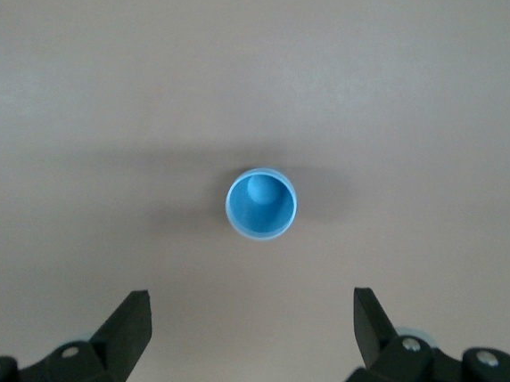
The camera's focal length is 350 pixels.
How far must you still advance to be level with the blue cup? Answer in a sentence. To be level with the blue cup, the gripper must still advance 31.0 centimetres.
Is the blue cup within 3 centimetres of the gripper's line of approach? Reply YES or NO. YES
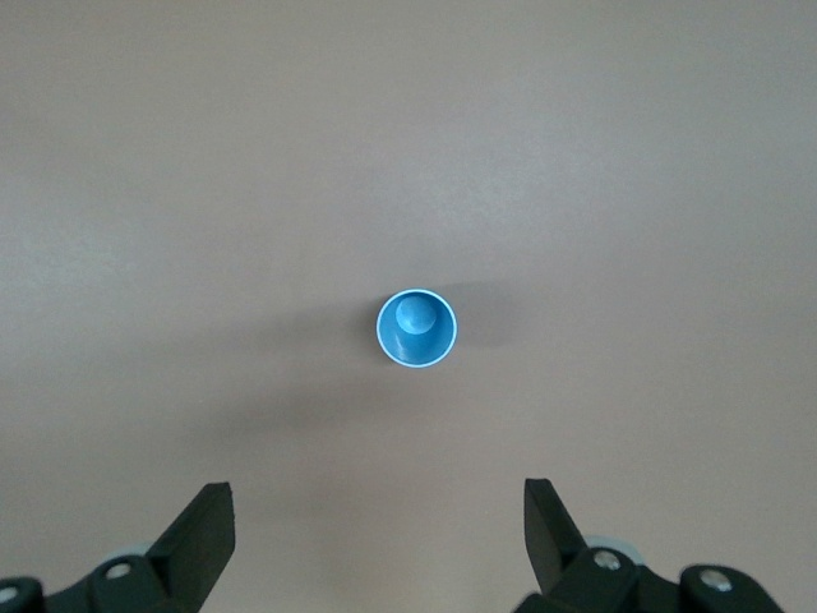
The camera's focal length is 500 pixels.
How far must you still advance to be level with the blue cup? Answer in a sentence. To be level with the blue cup, the gripper must still advance 42.1 centimetres.
Is the blue cup within 4.2 centimetres of the gripper's line of approach? Reply YES or NO. YES
